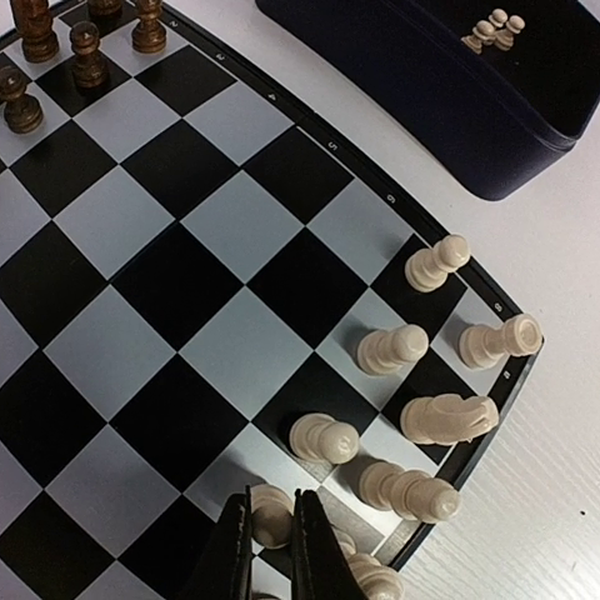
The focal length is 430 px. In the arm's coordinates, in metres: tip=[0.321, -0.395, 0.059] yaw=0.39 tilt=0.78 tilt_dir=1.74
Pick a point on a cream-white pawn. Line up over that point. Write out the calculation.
Cream-white pawn: pixel (269, 513)
Spot straight below the gripper: (269, 511)
Error right in the image ≈ 0.001 m
Error up in the image ≈ -0.001 m
Image right, in the arm's axes = (cos(yaw), sin(yaw)) = (cos(0.39), sin(0.39)) = (0.925, 0.380)
Image up, in the arm's axes = (-sin(yaw), cos(yaw)) = (-0.380, 0.925)
Move = error right * image right + error up * image up = 0.001 * (0.925, 0.380) + (-0.001) * (-0.380, 0.925) = (0.001, -0.001) m
Target = tip + move = (0.321, -0.395) + (0.001, -0.001) = (0.322, -0.396) m
Length of the move = sqrt(0.001^2 + (-0.001)^2) = 0.001 m
Lined up before moving (within 0.02 m)? 0.001 < 0.02, so yes
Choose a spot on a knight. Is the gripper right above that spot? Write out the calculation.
Knight: pixel (446, 419)
Spot straight below the gripper: (269, 511)
Error right in the image ≈ 0.053 m
Error up in the image ≈ 0.021 m
Image right, in the arm's axes = (cos(yaw), sin(yaw)) = (cos(0.39), sin(0.39)) = (0.925, 0.380)
Image up, in the arm's axes = (-sin(yaw), cos(yaw)) = (-0.380, 0.925)
Move = error right * image right + error up * image up = 0.053 * (0.925, 0.380) + 0.021 * (-0.380, 0.925) = (0.041, 0.040) m
Target = tip + move = (0.321, -0.395) + (0.041, 0.040) = (0.362, -0.355) m
Length of the move = sqrt(0.041^2 + 0.040^2) = 0.057 m
Lined up (within 0.02 m)? 0.057 >= 0.02, so no
